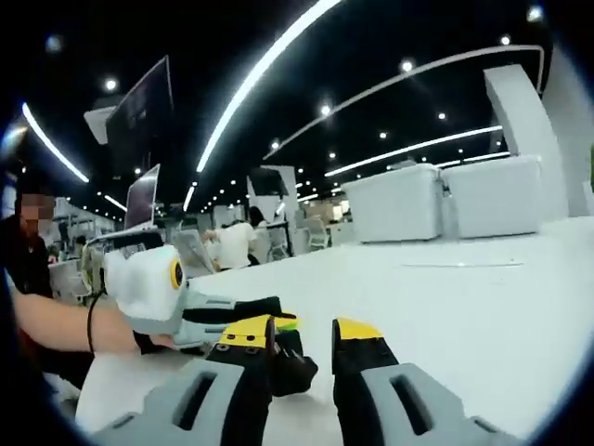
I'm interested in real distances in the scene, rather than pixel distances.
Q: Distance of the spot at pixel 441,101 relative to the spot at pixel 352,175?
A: 296.2 cm
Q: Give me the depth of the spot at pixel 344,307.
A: 26.1 cm
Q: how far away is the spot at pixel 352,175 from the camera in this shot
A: 490.4 cm
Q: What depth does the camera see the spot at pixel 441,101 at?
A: 256.3 cm
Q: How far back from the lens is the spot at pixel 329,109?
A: 296.7 cm
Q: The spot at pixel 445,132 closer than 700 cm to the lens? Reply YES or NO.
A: YES
